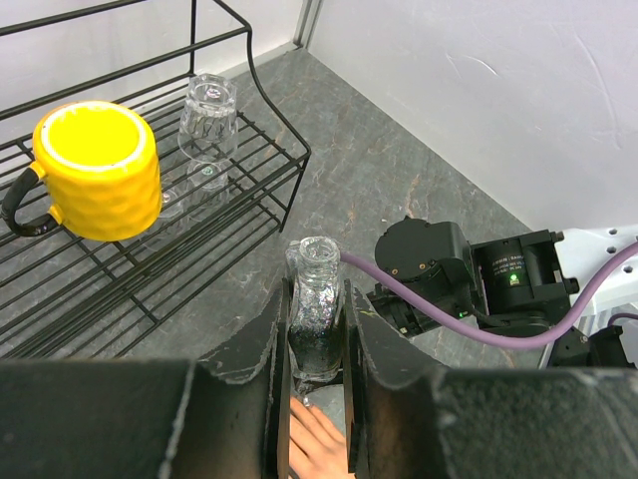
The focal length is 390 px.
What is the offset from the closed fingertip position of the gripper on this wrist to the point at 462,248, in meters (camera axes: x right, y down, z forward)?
(0.107, -0.012, 0.150)

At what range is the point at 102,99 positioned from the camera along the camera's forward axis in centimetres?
54.9

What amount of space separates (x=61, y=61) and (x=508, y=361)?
0.73 metres

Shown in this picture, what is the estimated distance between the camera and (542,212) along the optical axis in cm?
77.0

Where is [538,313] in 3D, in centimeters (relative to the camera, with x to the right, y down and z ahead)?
(17.1, 5.8, 30.9)

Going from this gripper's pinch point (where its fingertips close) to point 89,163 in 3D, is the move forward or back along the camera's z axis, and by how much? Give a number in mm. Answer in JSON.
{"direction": "forward", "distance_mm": 131}

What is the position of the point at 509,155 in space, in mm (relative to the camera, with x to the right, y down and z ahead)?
(354, -164, 744)

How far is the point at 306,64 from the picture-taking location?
31.41 inches

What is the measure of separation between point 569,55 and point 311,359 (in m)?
0.70

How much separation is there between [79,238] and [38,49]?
8.63 inches

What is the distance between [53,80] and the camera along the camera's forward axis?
48.0 centimetres

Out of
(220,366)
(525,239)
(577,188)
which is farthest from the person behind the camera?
(577,188)

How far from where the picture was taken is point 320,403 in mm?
466

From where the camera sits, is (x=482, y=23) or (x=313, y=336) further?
(x=482, y=23)

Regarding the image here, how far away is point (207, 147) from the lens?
412mm

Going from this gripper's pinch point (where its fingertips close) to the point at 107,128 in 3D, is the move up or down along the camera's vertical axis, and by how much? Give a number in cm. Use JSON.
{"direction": "up", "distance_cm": 10.6}

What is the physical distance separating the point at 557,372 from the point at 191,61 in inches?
21.15

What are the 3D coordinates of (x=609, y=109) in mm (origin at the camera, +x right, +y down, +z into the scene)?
(451, -209, 612)

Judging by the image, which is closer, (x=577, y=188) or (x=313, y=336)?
(x=313, y=336)

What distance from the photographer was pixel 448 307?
0.32 meters

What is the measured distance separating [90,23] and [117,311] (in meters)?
0.35

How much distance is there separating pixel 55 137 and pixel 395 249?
0.27 meters

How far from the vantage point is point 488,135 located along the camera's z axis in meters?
0.75

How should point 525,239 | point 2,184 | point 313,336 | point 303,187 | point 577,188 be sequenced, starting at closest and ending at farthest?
point 313,336, point 525,239, point 2,184, point 303,187, point 577,188

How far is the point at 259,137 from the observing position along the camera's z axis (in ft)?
2.15

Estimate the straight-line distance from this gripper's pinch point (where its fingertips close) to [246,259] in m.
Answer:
0.40
